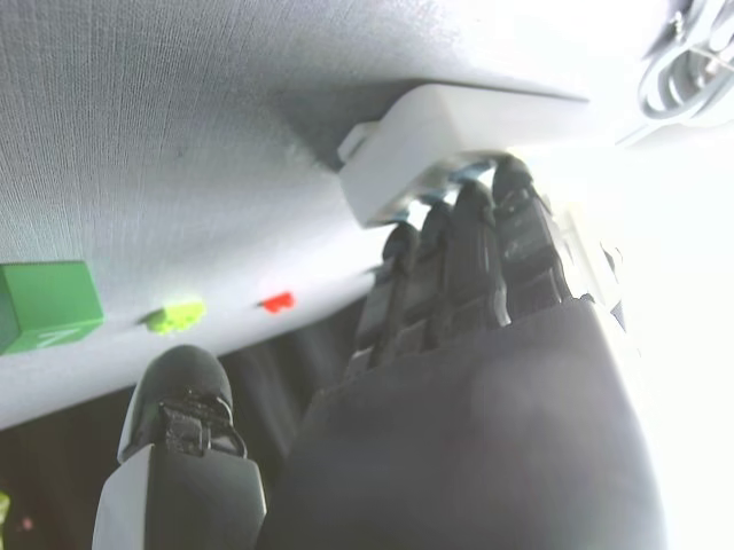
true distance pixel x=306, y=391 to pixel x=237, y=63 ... 34.3 in.
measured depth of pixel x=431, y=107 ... 5.4 in.
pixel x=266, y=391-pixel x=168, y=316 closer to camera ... Pixel x=168, y=316.
